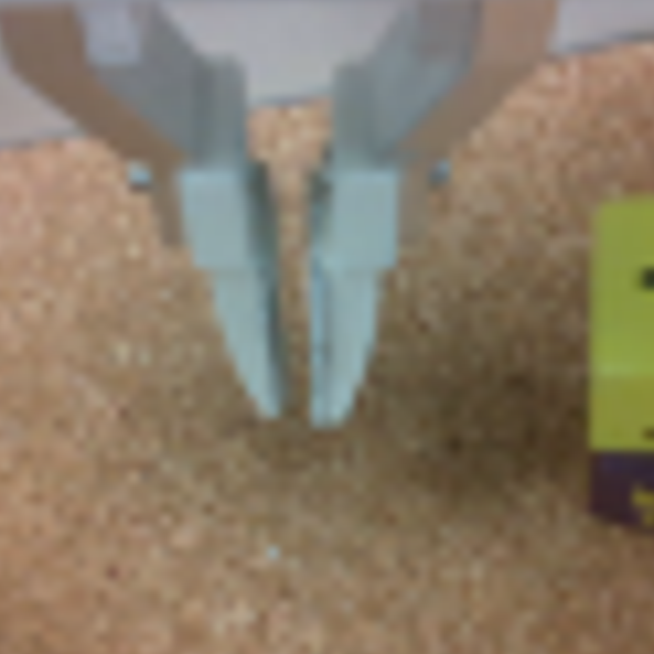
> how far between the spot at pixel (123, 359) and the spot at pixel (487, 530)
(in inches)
The distance is about 4.0 inches.
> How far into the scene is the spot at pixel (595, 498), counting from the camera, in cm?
Roughly 22.3 centimetres.
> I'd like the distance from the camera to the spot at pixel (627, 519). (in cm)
22.8 centimetres, roughly.
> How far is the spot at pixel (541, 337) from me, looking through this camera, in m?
Close to 0.260 metres.
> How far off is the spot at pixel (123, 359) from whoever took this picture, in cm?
Somewhere near 28.2 centimetres.
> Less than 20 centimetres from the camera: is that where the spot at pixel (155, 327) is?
No
